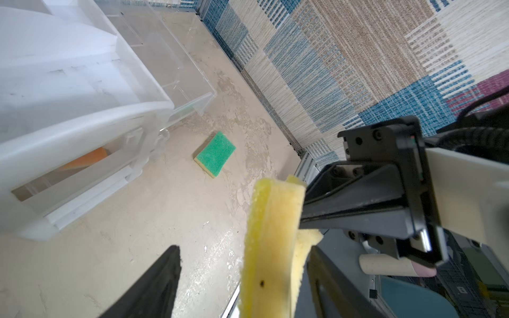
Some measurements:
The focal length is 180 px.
the green-topped sponge lateral offset from jaws ... Left by 8.5 centimetres.
lateral correction for the white drawer chest ... Left.
Vertical end effector aim correction toward the white drawer chest (wrist cam) ... Up.
tool tip to the green-topped sponge along axis ... 36.6 centimetres.
the white drawer chest along-axis distance ahead of gripper ... 5.3 centimetres.
